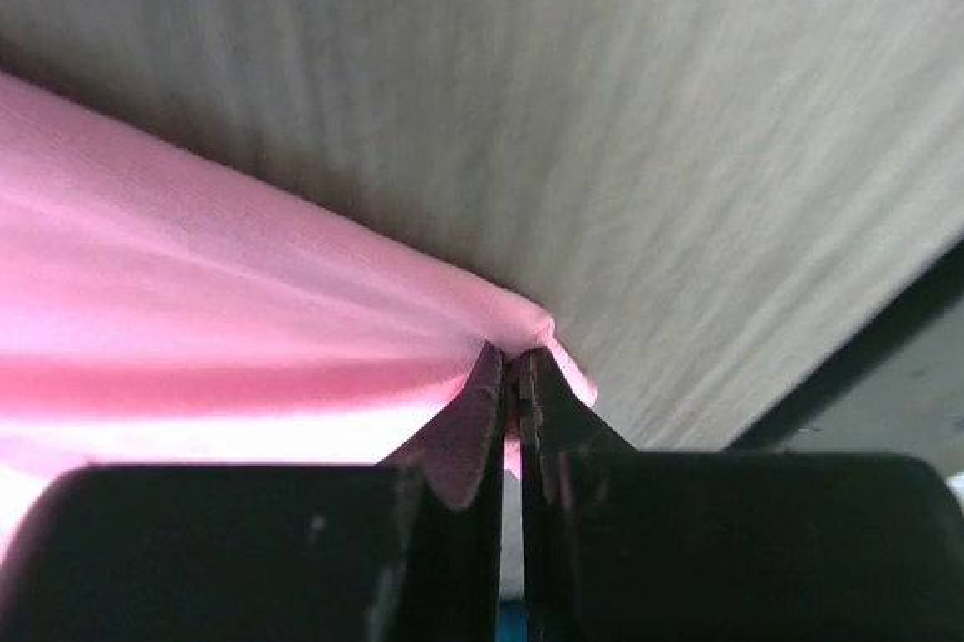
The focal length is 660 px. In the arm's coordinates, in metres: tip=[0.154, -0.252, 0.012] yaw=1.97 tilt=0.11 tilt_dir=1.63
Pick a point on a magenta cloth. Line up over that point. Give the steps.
Magenta cloth: at (196, 316)
Spot straight below the gripper: (517, 341)
Offset right in the image: about -0.060 m
Offset up in the image: about 0.027 m
Image right, in the arm's axes = (cos(yaw), sin(yaw)) = (cos(1.97), sin(1.97)) = (-0.389, 0.921)
Image up, in the arm's axes = (-sin(yaw), cos(yaw)) = (-0.921, -0.389)
Move = offset right * image right + offset up * image up = -0.060 * (-0.389, 0.921) + 0.027 * (-0.921, -0.389) = (-0.002, -0.066) m
Target = tip + move = (0.154, -0.252) + (-0.002, -0.066) = (0.152, -0.318) m
Length of the move = sqrt((-0.002)^2 + (-0.066)^2) = 0.066 m
Lined up to begin with (within 0.02 m)? 0.066 >= 0.02, so no
